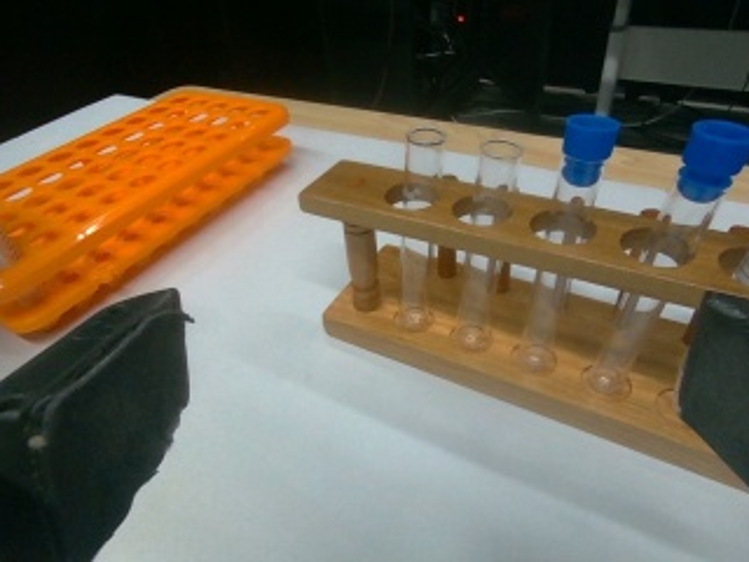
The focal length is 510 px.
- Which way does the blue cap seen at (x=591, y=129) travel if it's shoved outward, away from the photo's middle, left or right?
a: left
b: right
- b: right
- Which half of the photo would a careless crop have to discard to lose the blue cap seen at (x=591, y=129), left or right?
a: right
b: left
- a: right
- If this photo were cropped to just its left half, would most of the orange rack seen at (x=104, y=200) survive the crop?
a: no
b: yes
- b: yes
